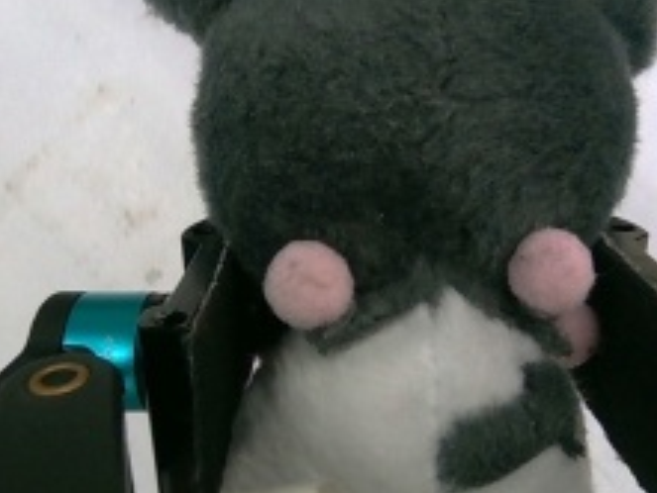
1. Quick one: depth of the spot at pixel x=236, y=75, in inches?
Approx. 2.8 in
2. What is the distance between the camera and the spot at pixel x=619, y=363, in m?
Approx. 0.088 m
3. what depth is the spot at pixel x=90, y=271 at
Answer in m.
Approx. 0.315 m
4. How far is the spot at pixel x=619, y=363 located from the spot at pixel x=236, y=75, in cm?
Approx. 6.3 cm
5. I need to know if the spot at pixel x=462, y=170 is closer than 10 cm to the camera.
Yes
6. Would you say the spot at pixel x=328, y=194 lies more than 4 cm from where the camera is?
Yes
